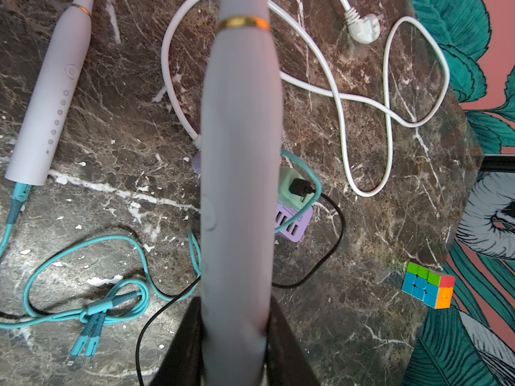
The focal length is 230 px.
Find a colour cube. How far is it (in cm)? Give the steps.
Location: (428, 285)
Edges: (423, 301), (433, 271)
Size in the image = sqrt((433 - 423)^2 + (301 - 271)^2) = 32 px
Real size: about 5.5 cm
Depth = focal length * real size / size in the image = 230 * 5.5 / 32 = 39.5 cm
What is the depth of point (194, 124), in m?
0.25
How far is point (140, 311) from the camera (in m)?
0.23
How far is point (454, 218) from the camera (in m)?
0.53
